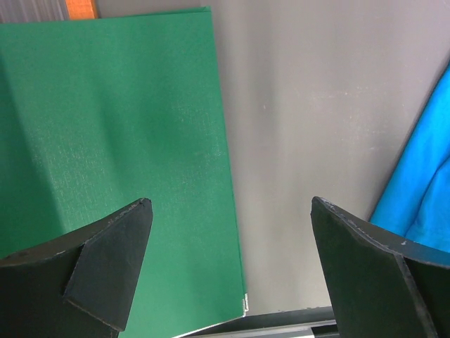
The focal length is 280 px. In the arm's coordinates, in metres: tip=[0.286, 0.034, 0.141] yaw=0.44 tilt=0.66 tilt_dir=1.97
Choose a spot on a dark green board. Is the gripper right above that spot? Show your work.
Dark green board: pixel (112, 141)
Spot straight below the gripper: (228, 164)
Error right in the picture ≈ -0.095 m
Error up in the picture ≈ 0.026 m
Picture right, in the arm's axes = (cos(yaw), sin(yaw)) = (cos(0.44), sin(0.44)) = (0.905, 0.426)
Picture up, in the arm's axes = (-sin(yaw), cos(yaw)) = (-0.426, 0.905)
Move = error right × picture right + error up × picture up = -0.095 × (0.905, 0.426) + 0.026 × (-0.426, 0.905) = (-0.097, -0.017) m
Target = tip + move = (0.286, 0.034) + (-0.097, -0.017) = (0.189, 0.017) m
Distance to move = √((-0.097)² + (-0.017)²) = 0.098 m
Lined up (within 0.02 m)? 0.098 ≥ 0.02, so no
